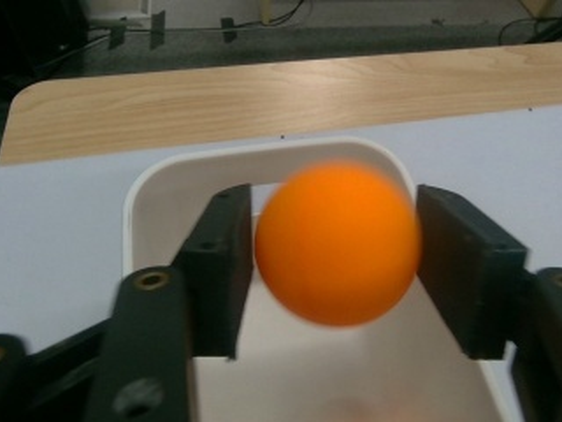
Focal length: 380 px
Straight-line distance, the orange ball at (336, 240) to pixel (185, 129)?
=> ~244 millimetres
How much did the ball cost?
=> I can't tell the ball's price from the photo.
How far away does pixel (429, 153) sit from the point where this was shot?
=> ~272 millimetres
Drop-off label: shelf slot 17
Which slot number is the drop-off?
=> The drop-off is shelf slot 17.
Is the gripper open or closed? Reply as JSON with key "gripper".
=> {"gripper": "open"}
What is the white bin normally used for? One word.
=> Storage
Could you tell me how far apart pixel (429, 153) and pixel (106, 85) really are?
=> ~262 millimetres
